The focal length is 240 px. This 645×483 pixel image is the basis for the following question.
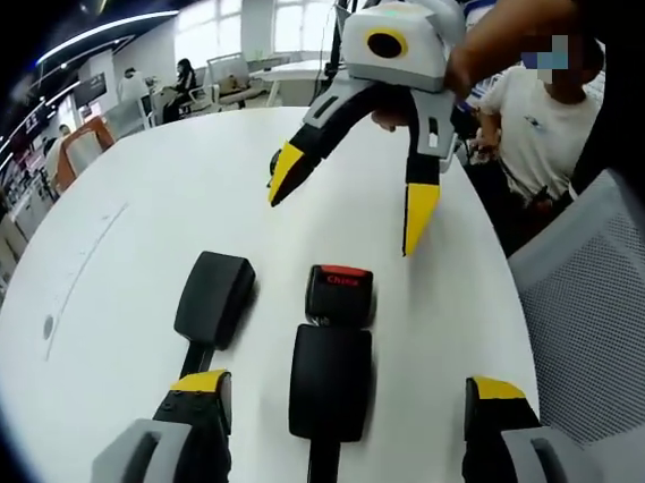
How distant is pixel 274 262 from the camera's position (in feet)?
0.735

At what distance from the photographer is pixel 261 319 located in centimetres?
18.3

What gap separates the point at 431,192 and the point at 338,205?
148 millimetres

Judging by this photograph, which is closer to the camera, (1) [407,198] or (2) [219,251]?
(1) [407,198]

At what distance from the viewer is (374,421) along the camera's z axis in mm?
128

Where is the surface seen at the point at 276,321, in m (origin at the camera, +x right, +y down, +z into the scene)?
(-0.038, 0.063, 0.182)

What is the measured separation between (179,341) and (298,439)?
0.122 m

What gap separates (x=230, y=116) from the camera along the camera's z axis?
0.575 m

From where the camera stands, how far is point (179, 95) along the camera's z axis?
2755 millimetres

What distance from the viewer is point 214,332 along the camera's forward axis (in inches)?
6.05

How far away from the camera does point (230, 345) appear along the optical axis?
0.545ft

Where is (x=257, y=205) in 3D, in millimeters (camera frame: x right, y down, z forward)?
(-78, -44, 283)

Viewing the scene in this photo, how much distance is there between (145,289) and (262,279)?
0.131m

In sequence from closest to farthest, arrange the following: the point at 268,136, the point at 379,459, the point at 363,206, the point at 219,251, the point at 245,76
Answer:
the point at 379,459 → the point at 219,251 → the point at 363,206 → the point at 268,136 → the point at 245,76

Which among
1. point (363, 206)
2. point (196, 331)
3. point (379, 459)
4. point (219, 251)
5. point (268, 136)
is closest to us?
point (379, 459)

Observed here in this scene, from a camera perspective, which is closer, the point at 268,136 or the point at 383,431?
the point at 383,431

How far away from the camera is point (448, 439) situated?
0.111m

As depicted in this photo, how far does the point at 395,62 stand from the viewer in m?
0.130

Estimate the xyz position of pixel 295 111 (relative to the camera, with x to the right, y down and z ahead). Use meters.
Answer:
(-0.078, -0.348, 0.577)

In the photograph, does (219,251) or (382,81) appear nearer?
(382,81)

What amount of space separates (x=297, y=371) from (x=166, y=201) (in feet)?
1.011

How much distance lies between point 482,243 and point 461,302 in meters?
0.104

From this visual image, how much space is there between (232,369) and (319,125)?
195 millimetres
